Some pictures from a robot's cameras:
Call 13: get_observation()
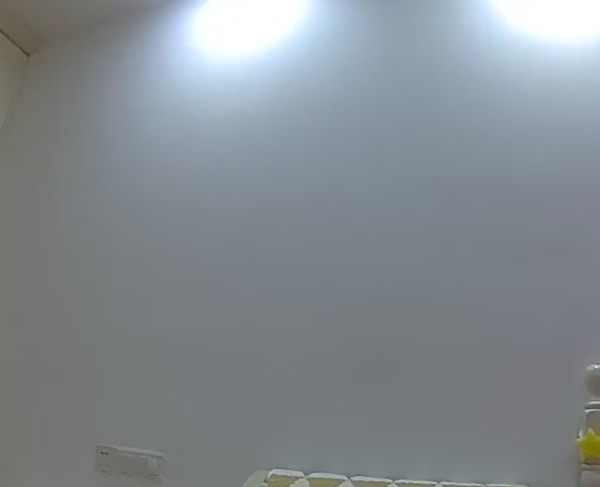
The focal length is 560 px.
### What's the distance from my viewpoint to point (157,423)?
~1.50 meters

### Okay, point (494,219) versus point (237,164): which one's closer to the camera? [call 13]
point (494,219)

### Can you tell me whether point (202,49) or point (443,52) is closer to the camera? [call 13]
point (443,52)

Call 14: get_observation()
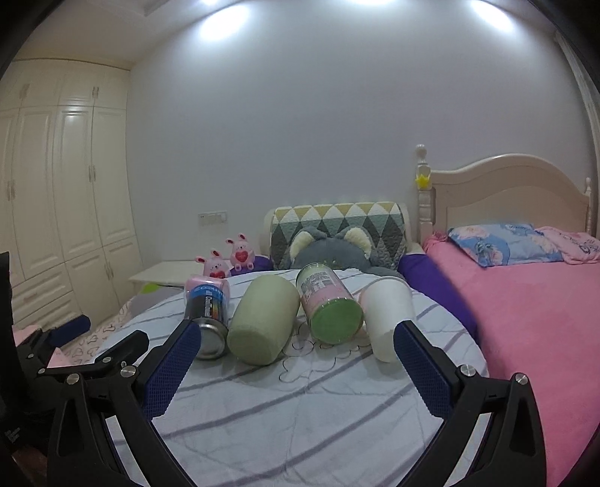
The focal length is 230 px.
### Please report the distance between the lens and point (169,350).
~0.08 meters

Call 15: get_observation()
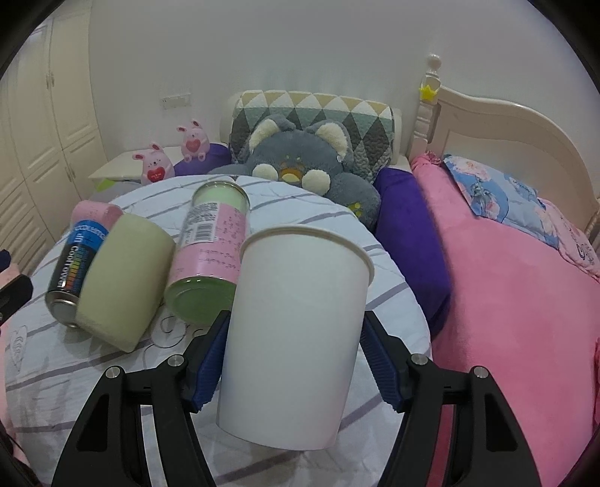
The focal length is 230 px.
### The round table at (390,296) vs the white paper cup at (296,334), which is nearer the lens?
the white paper cup

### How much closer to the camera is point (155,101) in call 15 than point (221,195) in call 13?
0.72 meters

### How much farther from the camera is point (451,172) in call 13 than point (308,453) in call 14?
1.38 meters

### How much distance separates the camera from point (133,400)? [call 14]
~0.05 meters

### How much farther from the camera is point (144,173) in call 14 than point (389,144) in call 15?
0.77 meters

